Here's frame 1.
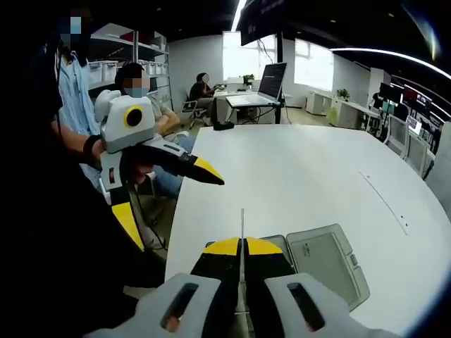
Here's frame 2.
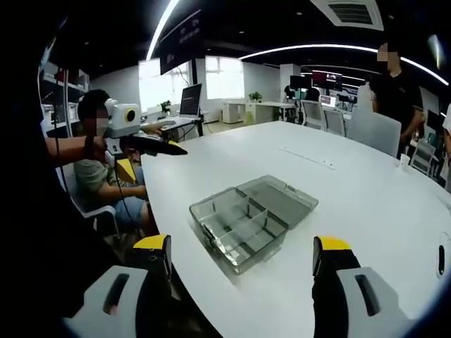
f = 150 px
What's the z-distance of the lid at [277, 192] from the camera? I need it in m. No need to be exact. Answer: approximately 0.4 m
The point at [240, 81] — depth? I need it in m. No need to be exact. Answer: approximately 5.1 m
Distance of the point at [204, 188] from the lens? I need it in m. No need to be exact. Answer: approximately 0.4 m
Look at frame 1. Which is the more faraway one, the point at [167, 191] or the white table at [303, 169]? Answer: the point at [167, 191]
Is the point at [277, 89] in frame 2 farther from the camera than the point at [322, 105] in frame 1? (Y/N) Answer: Y
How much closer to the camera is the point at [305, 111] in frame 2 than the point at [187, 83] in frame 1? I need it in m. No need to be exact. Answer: 1.6 m
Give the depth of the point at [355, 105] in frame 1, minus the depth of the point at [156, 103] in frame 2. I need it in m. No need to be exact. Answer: -0.9 m
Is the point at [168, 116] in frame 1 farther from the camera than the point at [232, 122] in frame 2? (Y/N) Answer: N
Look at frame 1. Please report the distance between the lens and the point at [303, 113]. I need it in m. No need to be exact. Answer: approximately 4.1 m
